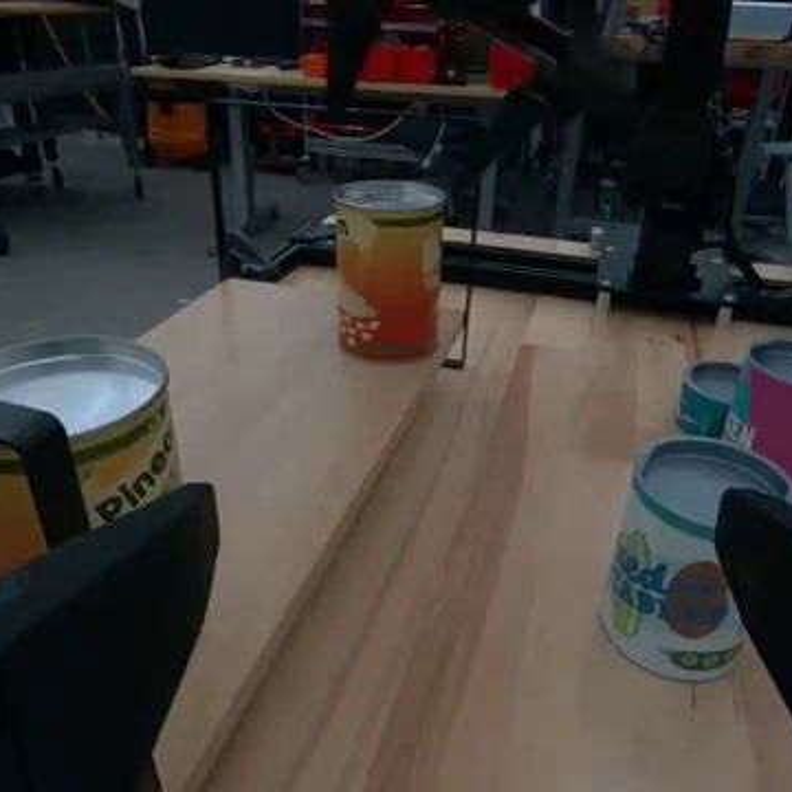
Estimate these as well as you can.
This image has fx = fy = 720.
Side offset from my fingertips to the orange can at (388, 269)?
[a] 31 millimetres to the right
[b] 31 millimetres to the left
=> b
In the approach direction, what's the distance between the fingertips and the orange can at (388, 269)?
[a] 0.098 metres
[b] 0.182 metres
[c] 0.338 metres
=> c
